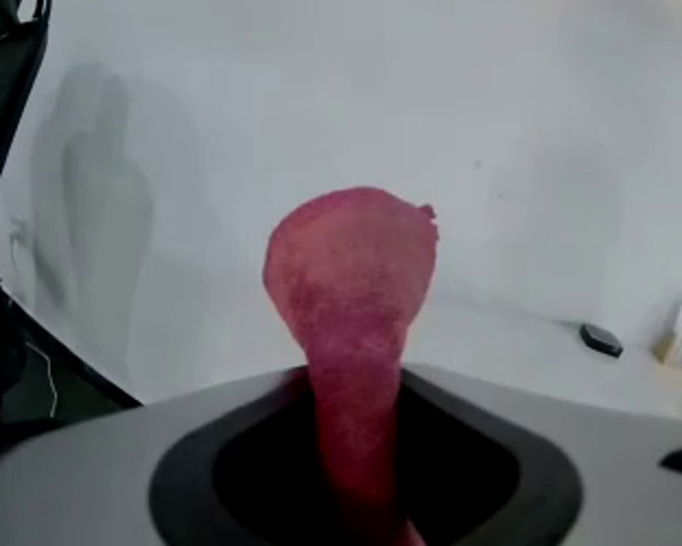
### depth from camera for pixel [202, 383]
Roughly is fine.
That's 0.76 m.

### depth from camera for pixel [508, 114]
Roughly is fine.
That's 0.43 m.

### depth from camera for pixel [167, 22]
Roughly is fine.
That's 0.50 m.

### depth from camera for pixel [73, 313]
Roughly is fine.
That's 0.83 m.

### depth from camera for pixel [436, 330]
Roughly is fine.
That's 0.47 m.

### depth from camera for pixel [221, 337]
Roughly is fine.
That's 0.70 m.

